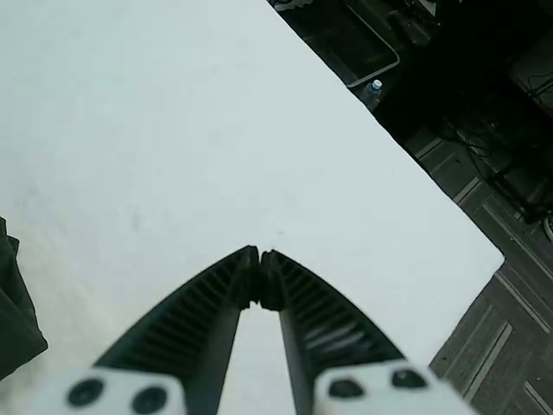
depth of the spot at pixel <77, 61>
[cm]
38.7 centimetres
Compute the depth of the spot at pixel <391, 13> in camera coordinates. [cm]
214.8 centimetres
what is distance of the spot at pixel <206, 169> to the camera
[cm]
37.7 centimetres
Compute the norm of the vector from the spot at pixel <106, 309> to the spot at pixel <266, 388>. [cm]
13.5 centimetres
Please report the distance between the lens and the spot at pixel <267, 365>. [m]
0.310 metres
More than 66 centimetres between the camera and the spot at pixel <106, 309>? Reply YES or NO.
NO
